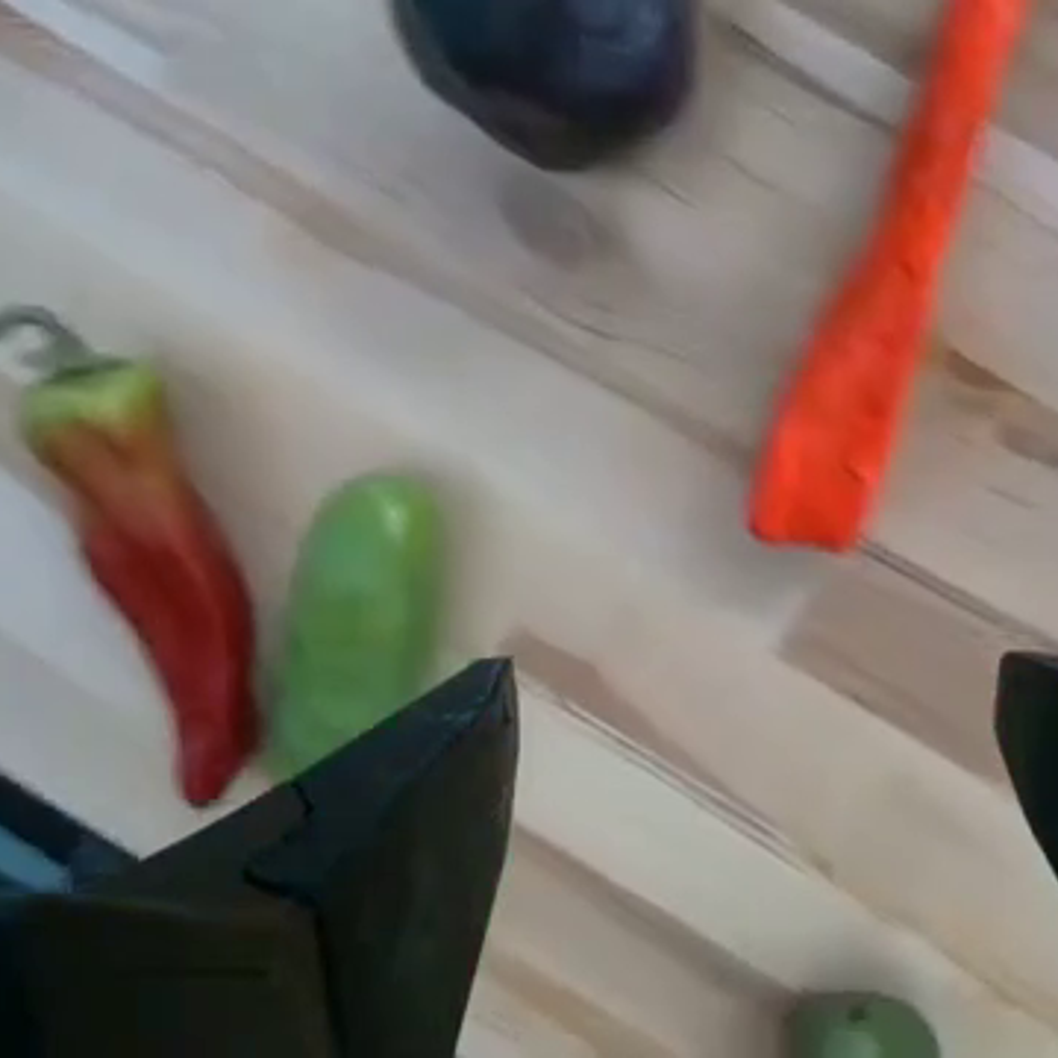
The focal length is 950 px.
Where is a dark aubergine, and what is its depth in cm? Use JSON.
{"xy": [568, 72], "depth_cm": 17.5}
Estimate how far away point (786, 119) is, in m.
0.213
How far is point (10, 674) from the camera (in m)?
0.304
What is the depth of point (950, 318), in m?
0.217
